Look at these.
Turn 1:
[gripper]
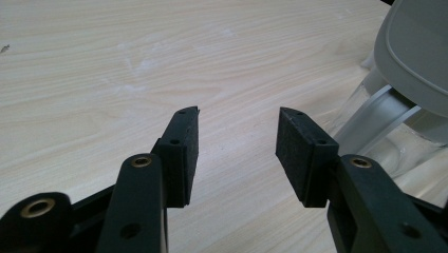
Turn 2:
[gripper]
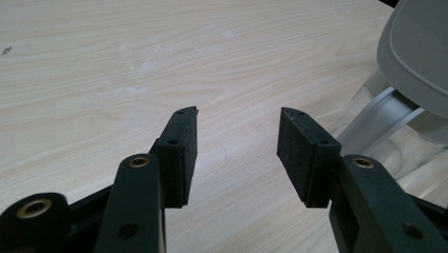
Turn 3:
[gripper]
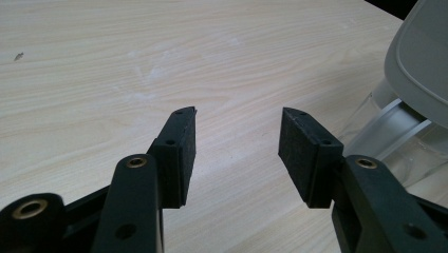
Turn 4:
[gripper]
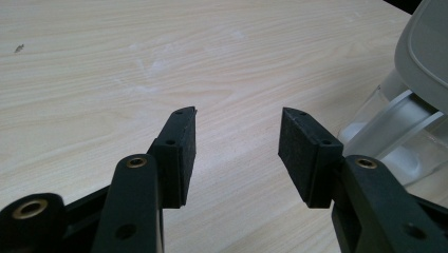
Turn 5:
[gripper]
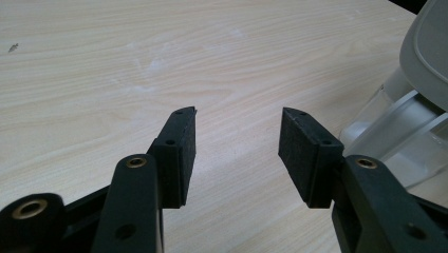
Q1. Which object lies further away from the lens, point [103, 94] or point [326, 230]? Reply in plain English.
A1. That's point [103, 94].

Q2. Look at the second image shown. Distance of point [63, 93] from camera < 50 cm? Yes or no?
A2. Yes

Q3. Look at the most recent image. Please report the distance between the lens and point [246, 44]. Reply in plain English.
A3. Around 31.2 cm.

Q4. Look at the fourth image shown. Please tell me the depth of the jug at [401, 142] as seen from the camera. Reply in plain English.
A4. Approximately 14.1 cm.

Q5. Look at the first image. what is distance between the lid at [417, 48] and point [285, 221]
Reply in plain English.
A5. The distance is about 13.6 cm.

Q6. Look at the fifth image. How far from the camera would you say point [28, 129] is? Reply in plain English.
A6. Around 18.4 cm.

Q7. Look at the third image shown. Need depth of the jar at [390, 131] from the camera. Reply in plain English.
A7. Its depth is about 14.3 cm.

